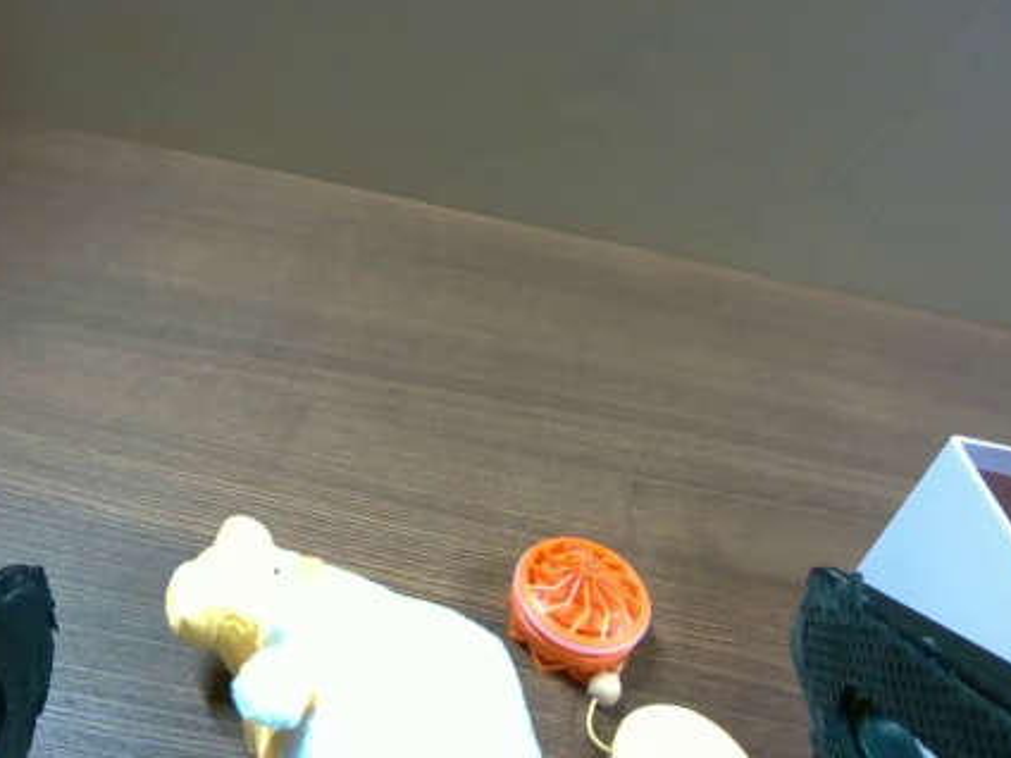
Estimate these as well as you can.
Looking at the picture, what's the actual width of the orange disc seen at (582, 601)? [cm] 5.1
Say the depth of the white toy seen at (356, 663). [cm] 20.1
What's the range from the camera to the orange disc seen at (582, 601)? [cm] 28.6
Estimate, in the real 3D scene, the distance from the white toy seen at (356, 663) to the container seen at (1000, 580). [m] 0.213
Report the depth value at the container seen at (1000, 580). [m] 0.252
